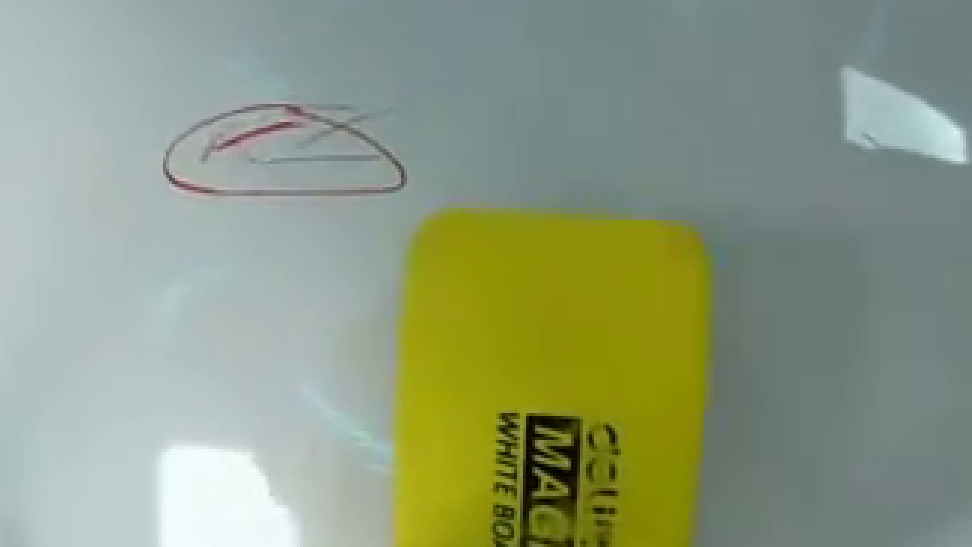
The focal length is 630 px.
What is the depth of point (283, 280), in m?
0.125
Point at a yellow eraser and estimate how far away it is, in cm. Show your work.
Position in the image: (551, 396)
Endpoints: (397, 505), (691, 521)
Apparent span = √((691 − 397)² + (521 − 505)²) = 294 px
True span ≈ 4.3 cm
Depth = focal length × true span ÷ apparent span = 630 × 4.3 ÷ 294 = 9.2 cm
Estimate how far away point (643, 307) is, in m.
0.089
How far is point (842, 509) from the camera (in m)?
0.118
